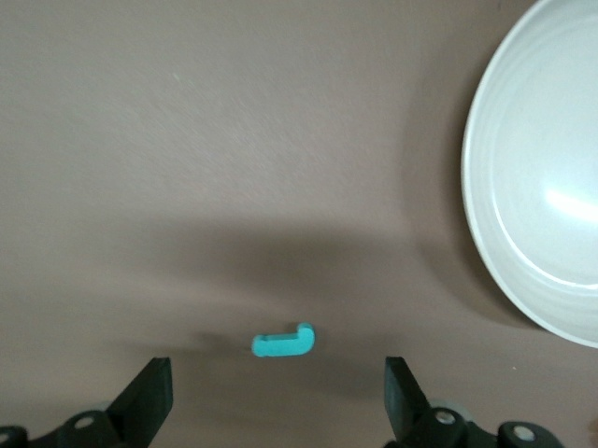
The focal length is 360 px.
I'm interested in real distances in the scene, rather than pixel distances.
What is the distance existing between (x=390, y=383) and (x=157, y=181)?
0.476 ft

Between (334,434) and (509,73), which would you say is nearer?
(509,73)

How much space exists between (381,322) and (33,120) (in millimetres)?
210

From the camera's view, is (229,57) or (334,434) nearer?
(229,57)

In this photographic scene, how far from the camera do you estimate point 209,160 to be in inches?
7.40

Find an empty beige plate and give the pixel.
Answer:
[542,187]

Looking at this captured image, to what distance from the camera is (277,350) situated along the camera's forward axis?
0.633ft

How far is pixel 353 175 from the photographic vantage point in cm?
19.6

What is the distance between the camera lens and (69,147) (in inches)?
7.12

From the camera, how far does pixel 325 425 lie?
20.8 centimetres

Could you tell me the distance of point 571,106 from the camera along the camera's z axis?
0.200 metres

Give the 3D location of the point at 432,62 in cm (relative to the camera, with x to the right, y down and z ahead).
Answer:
(7.0, -9.0, 19.4)

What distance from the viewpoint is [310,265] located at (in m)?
0.199

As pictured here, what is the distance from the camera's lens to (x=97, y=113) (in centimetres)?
18.0

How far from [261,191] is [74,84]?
0.106 m

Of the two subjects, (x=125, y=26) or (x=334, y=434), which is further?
(x=334, y=434)

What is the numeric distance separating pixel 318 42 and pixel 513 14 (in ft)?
0.356

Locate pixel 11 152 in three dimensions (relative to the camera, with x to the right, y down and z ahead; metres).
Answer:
(-0.144, -0.038, 0.178)
